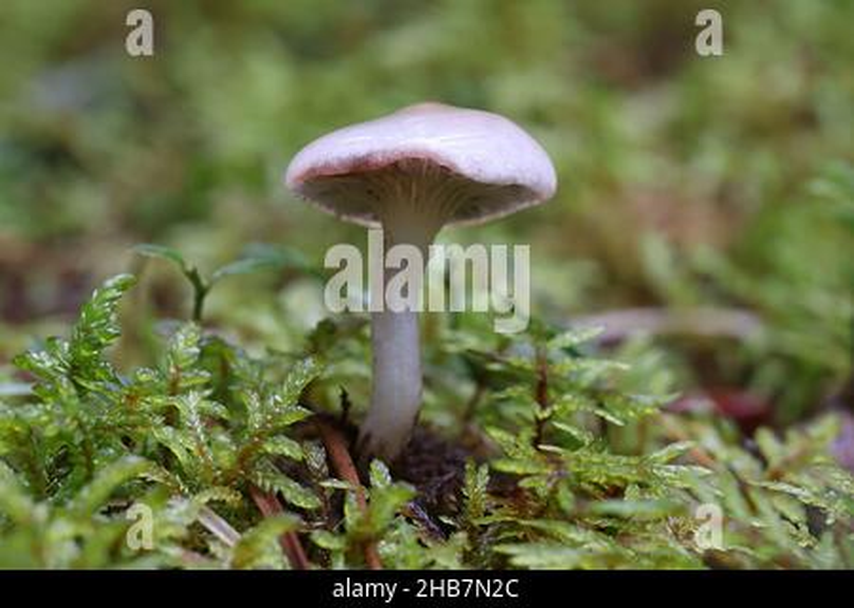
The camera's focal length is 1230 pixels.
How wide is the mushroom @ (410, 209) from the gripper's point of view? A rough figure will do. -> 0.03m.
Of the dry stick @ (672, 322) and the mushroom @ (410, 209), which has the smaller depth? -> The mushroom.
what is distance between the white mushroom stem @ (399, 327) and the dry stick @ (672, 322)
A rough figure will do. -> 0.10m.
